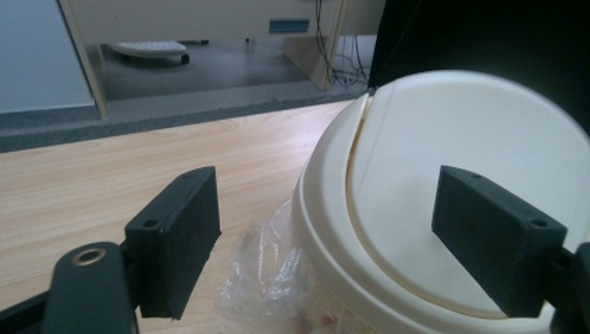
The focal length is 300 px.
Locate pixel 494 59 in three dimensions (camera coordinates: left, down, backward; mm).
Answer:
(-825, -447, -1239)

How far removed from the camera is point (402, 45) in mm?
1418

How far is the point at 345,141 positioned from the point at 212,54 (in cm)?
208.2

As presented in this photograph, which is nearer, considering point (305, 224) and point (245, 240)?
point (305, 224)

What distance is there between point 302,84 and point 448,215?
1.845m

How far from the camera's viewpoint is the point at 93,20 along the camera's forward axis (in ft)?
3.837

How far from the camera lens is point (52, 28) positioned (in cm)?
114.1

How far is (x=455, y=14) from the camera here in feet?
4.379

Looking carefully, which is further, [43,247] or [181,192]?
[43,247]

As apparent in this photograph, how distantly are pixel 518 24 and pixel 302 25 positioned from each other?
914 mm

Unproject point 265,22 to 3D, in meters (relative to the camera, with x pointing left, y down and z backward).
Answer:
(0.145, -0.692, -1.444)

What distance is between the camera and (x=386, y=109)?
0.463 feet

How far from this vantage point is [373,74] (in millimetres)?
1563

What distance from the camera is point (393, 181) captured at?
5.09 inches

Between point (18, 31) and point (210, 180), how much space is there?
59.74 inches

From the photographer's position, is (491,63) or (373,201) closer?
(373,201)

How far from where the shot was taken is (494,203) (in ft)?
0.241

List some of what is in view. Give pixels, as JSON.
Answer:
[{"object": "clear plastic bag", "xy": [270, 272]}]
